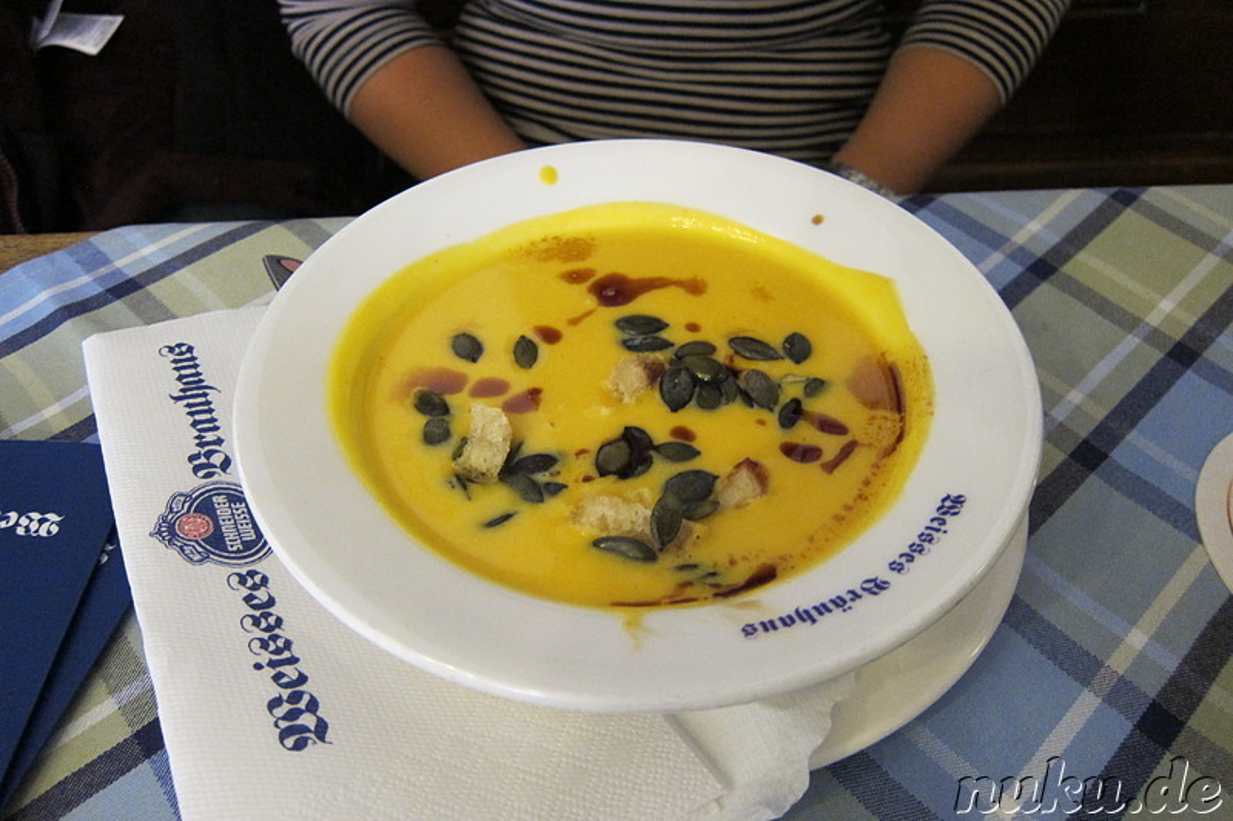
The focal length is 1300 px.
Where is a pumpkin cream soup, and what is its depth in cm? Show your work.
Pixel: (631, 402)
Edges: (330, 393), (927, 412)
Apparent size = √((927 − 330)² + (412 − 393)²) = 597 px
Real size ≈ 17.5 cm
Depth = focal length × real size / apparent size = 1300 × 17.5 / 597 = 38.1 cm
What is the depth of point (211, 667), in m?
0.341
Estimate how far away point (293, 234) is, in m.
0.502
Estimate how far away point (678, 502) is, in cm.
34.8
